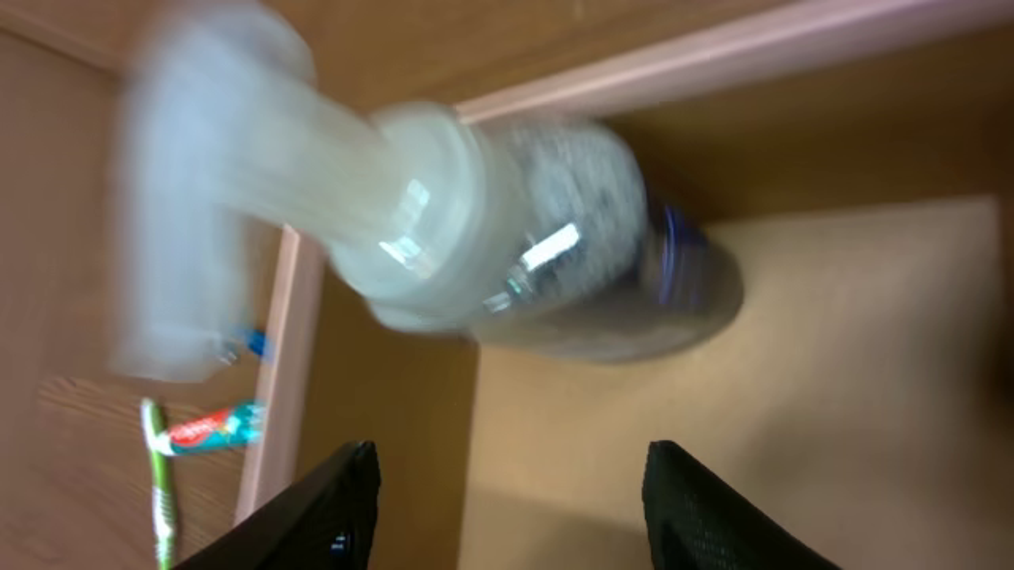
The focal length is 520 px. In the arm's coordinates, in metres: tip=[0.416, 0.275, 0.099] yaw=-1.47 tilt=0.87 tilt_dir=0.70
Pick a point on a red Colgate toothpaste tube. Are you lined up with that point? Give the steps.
Red Colgate toothpaste tube: pixel (227, 428)
Where the gripper would land, going straight down: (676, 444)
Gap right in the image ≈ -0.282 m
Gap up in the image ≈ 0.000 m
Image right, in the arm's axes = (cos(yaw), sin(yaw)) = (cos(-1.47), sin(-1.47)) = (0.101, -0.995)
Image up, in the arm's axes = (-sin(yaw), cos(yaw)) = (0.995, 0.101)
Move = gap right * image right + gap up * image up = -0.282 * (0.101, -0.995) + 0.000 * (0.995, 0.101) = (-0.028, 0.281) m
Target = tip + move = (0.416, 0.275) + (-0.028, 0.281) = (0.388, 0.556) m
Length of the move = sqrt((-0.028)^2 + 0.281^2) = 0.282 m
Lined up (within 0.02 m)? 0.282 >= 0.02, so no
